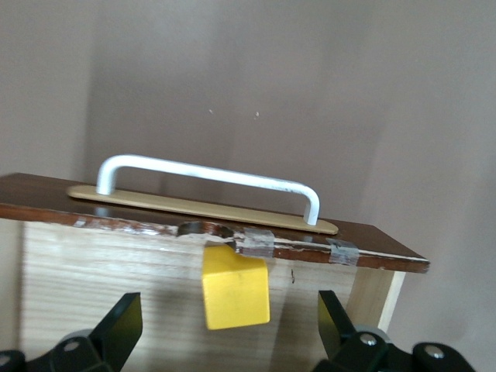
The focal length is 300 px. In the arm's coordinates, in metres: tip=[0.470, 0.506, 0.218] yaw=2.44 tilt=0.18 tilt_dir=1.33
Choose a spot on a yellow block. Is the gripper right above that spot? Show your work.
Yellow block: pixel (235, 279)
Going straight down, the gripper lands at: (225, 187)
Gap right in the picture ≈ 0.005 m
Gap up in the picture ≈ -0.023 m
Picture right, in the arm's axes = (cos(yaw), sin(yaw)) = (cos(2.44), sin(2.44)) = (-0.764, 0.645)
Picture up, in the arm's axes = (-sin(yaw), cos(yaw)) = (-0.645, -0.764)
Move = gap right * picture right + gap up * picture up = 0.005 * (-0.764, 0.645) + (-0.023) * (-0.645, -0.764) = (0.011, 0.021) m
Target = tip + move = (0.470, 0.506) + (0.011, 0.021) = (0.481, 0.527) m
Length of the move = sqrt(0.011^2 + 0.021^2) = 0.024 m
Lined up (within 0.02 m)? 0.024 >= 0.02, so no
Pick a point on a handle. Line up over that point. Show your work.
Handle: pixel (105, 184)
Going straight down, the gripper lands at: (225, 187)
Gap right in the picture ≈ -0.085 m
Gap up in the picture ≈ 0.048 m
Picture right, in the arm's axes = (cos(yaw), sin(yaw)) = (cos(2.44), sin(2.44)) = (-0.764, 0.645)
Picture up, in the arm's axes = (-sin(yaw), cos(yaw)) = (-0.645, -0.764)
Move = gap right * picture right + gap up * picture up = -0.085 * (-0.764, 0.645) + 0.048 * (-0.645, -0.764) = (0.034, -0.091) m
Target = tip + move = (0.470, 0.506) + (0.034, -0.091) = (0.504, 0.415) m
Length of the move = sqrt(0.034^2 + (-0.091)^2) = 0.097 m
Lined up before moving (within 0.02 m)? 0.097 >= 0.02, so no
